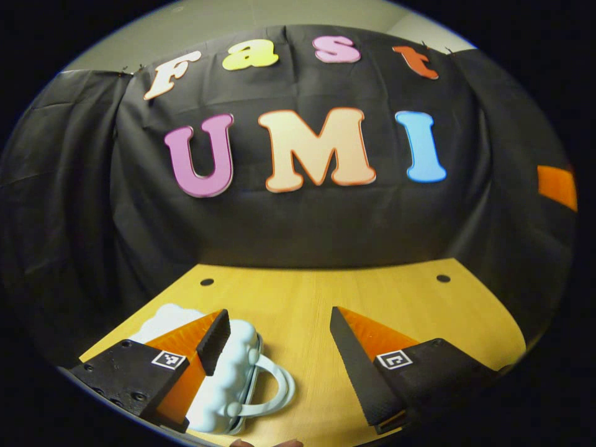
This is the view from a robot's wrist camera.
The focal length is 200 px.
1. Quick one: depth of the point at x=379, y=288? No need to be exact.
0.53 meters
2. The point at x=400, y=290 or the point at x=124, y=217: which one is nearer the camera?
the point at x=400, y=290
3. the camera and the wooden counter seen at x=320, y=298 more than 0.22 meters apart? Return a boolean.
true
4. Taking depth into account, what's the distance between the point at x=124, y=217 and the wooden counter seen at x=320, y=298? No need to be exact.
0.94 meters
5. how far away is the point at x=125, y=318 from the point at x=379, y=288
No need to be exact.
1.15 meters
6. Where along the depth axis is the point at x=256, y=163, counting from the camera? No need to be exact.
0.60 meters
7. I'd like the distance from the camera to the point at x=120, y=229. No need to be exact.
0.68 meters
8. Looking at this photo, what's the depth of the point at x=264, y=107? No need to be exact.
0.54 meters
